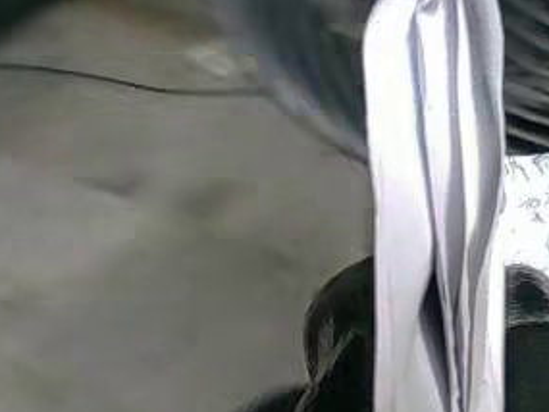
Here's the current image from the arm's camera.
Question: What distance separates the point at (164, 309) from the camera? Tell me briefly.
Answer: Looks like 0.997 meters.

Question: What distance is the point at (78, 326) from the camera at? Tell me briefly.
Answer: Roughly 0.970 meters from the viewpoint.

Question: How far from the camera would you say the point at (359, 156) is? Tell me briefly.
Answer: Estimated at 0.375 meters.

